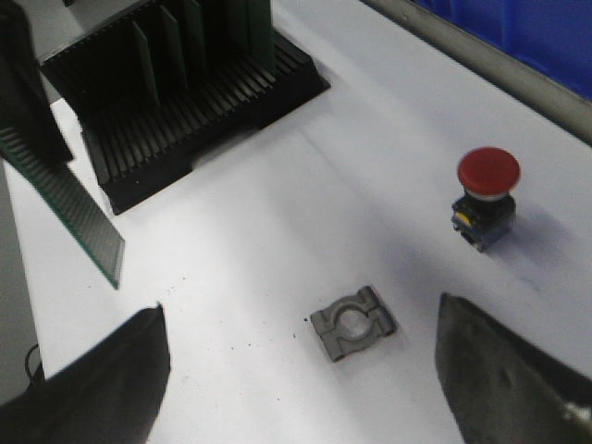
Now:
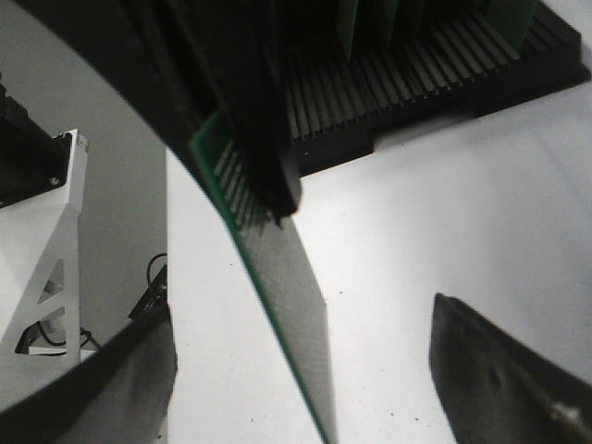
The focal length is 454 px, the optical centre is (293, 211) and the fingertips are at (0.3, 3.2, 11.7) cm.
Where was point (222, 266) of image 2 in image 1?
[81, 290]
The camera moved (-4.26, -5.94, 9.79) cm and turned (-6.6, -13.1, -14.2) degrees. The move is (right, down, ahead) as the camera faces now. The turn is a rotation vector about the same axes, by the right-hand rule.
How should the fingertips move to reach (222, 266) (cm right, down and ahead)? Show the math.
Match in image 1: (81, 290)
Lens distortion: small
Corrected for the turn = (81, 290) rotated by (6.6, 13.1, 14.2) degrees = (192, 196)
Disparity in y = 196 - 266 = -70 px
Pixels from centre = 196 - 211 = -15 px
Depth = (focal length · move down - pixels from centre · move ahead) / disparity = (454 · (-5.94) - (-15) · 9.79) / (-70) = (-2696.76 - (-146.85)) / (-70) = -2549.91 / (-70) = 36.4 cm
Right of the camera = (x - centre x) · depth / focal length = (222 - 293) · 36.4 / 454 = -5.7 cm
Down from the camera = (y - centre y) · depth / focal length = (266 - 211) · 36.4 / 454 = 4.4 cm
From the fingertips = (right, down, depth) - fingertips = (-5.7, 4.4, 36.4) - (0.3, 3.2, 11.7) = (-6.0, 1.2, 24.7) cm
Would closing now pinch that exact spot? no
